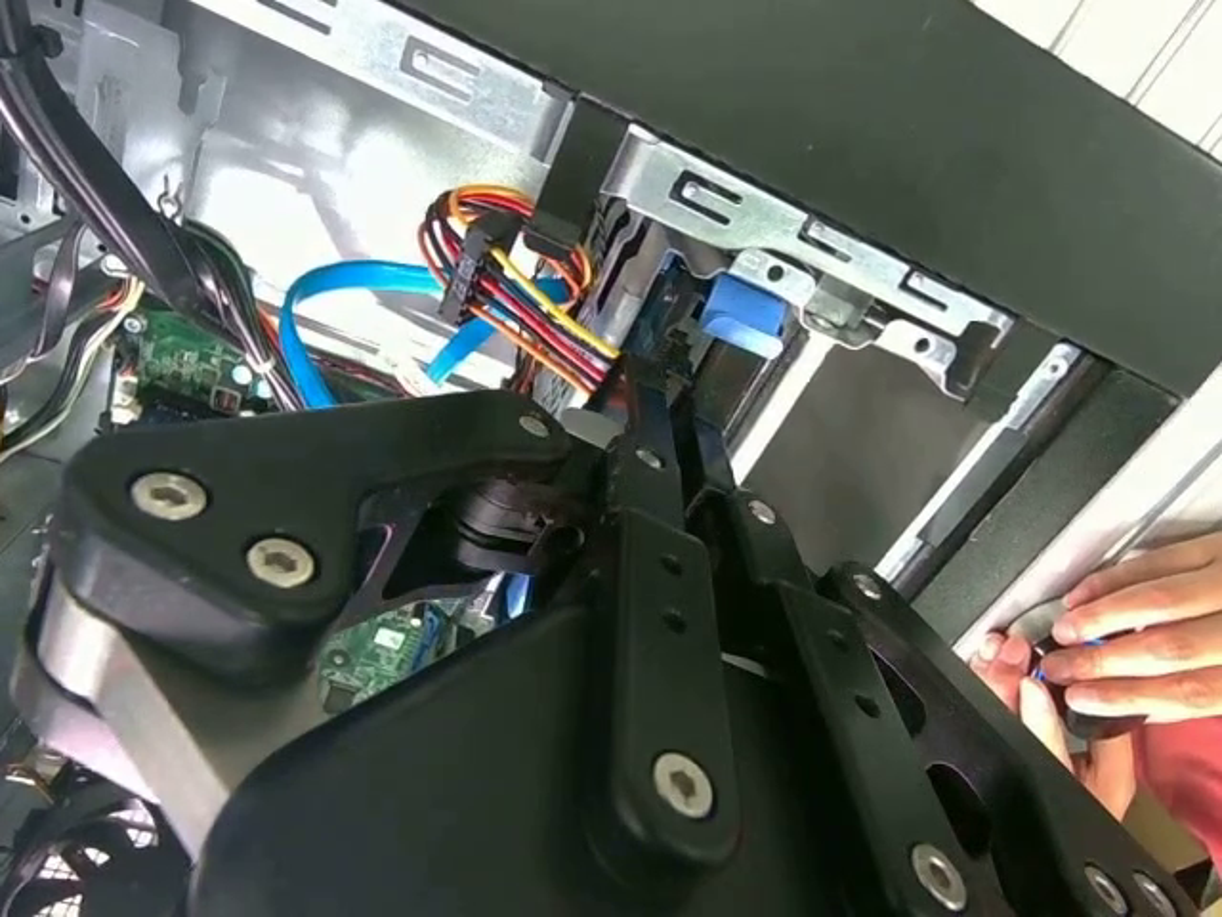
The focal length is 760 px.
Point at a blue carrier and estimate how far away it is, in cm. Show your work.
Location: (743, 316)
Opposite edges: (707, 300), (781, 331)
Apparent size = √((781 - 707)² + (331 - 300)²) = 80 px
Physical size ≈ 1.6 cm
Distance from the camera = focal length × physical size / apparent size = 760 × 1.6 / 80 = 15.2 cm
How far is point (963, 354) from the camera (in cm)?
15.3
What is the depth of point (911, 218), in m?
0.126
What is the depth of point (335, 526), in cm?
7.7
